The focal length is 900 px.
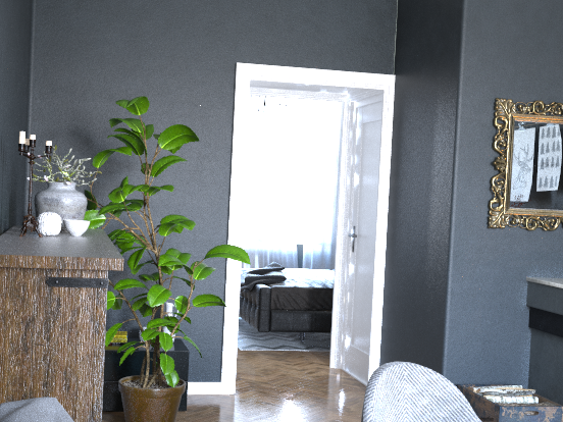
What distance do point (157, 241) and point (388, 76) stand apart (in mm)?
1983

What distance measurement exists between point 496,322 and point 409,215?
965mm

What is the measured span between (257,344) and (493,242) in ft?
11.3

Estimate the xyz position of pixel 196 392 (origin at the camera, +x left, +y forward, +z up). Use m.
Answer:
(0.58, 6.16, -1.25)

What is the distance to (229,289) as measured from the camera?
619 centimetres

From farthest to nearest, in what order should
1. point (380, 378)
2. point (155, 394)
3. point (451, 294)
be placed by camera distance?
point (451, 294)
point (155, 394)
point (380, 378)

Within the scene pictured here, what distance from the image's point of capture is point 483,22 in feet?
17.6

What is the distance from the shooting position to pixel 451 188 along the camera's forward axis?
212 inches

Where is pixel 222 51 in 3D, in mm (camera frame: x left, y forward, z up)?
(400, 6169, 1086)

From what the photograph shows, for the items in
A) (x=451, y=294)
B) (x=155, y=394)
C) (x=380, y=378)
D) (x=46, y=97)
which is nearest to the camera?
(x=380, y=378)

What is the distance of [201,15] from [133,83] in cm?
65

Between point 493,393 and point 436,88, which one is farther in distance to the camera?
point 436,88

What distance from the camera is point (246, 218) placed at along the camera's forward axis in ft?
35.6

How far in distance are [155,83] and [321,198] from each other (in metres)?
5.24

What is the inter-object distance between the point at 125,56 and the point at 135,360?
201 cm

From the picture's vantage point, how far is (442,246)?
5.48 meters

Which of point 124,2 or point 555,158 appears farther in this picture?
point 124,2

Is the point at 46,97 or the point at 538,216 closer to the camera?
the point at 538,216

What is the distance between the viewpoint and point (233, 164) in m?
6.17

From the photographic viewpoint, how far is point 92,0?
5.96 metres

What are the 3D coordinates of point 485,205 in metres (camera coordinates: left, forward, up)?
(-1.22, 5.41, 0.03)

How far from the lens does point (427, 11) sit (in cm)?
588

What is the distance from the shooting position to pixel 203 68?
20.2 ft
